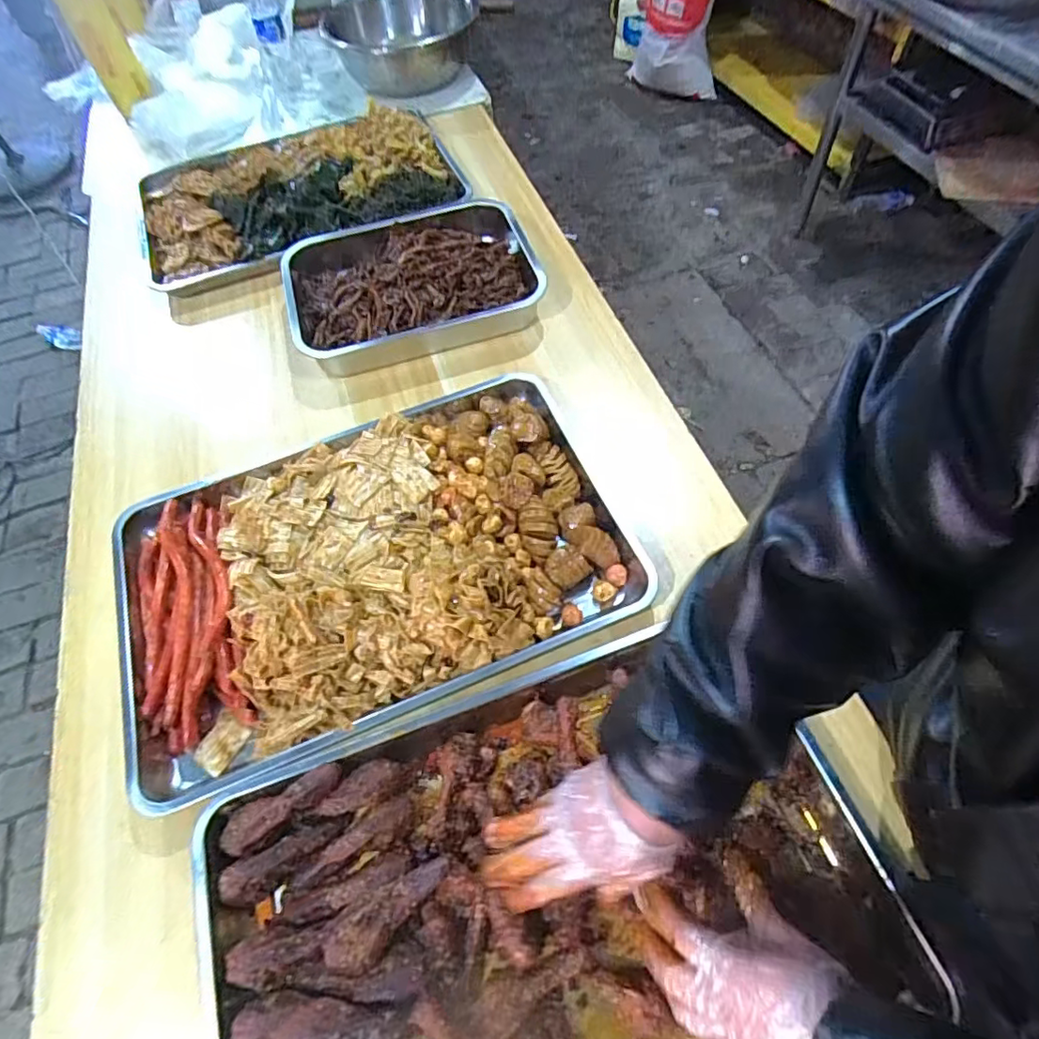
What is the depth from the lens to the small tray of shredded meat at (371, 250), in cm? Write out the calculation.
Edge pixels: (287, 320), (539, 261)
Actual size parallel to the image plane ≈ 42.6 cm
Size in the image = sqrt((539 - 287)^2 + (320 - 261)^2) = 259 px
Focal length ≈ 590 px
Depth = focal length * actual size / size in the image = 590 * 42.6 / 259 = 97.0 cm
